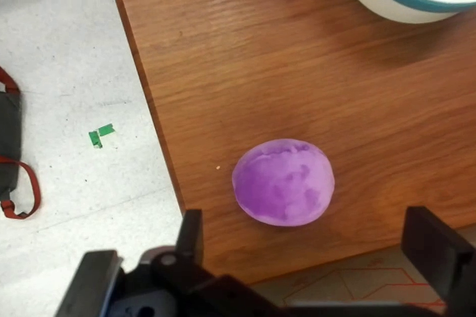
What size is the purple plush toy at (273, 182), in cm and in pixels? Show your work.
Physical span ≈ 6.7 cm
Edges: (232, 182), (334, 182)
Span in the image = 334 - 232 = 102 px
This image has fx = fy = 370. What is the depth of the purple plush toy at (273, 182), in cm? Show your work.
Distance from the camera = focal length × physical span / span in the image = 370 × 6.7 / 102 = 24.3 cm
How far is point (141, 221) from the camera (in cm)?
106.4
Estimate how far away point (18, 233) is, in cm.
107.0
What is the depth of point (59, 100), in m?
1.014
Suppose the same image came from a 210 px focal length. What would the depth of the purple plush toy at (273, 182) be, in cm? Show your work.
Distance from the camera = focal length × physical span / span in the image = 210 × 6.7 / 102 = 13.8 cm
